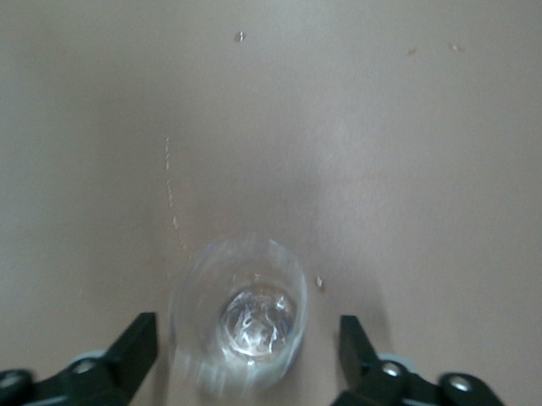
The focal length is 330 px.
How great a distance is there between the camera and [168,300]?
0.175 m

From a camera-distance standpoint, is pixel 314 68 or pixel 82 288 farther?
pixel 314 68

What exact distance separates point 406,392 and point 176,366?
0.112 metres

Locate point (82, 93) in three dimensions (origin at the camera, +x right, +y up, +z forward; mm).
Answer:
(-143, 83, 243)

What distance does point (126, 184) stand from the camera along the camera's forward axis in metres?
0.207

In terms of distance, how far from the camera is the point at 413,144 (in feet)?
0.630

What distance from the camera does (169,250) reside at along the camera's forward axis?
0.610ft

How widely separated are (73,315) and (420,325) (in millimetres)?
182

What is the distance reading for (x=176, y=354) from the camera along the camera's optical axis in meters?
0.164

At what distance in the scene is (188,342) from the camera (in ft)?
0.543

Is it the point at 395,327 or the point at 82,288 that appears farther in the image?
the point at 82,288

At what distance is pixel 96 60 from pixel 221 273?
0.202 m

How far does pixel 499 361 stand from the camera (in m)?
0.146

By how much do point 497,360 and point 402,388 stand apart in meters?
0.080

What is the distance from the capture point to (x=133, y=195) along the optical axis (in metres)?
0.203

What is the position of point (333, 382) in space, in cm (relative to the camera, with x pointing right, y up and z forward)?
(2.8, -8.3, 15.1)

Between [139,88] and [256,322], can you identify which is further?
[139,88]
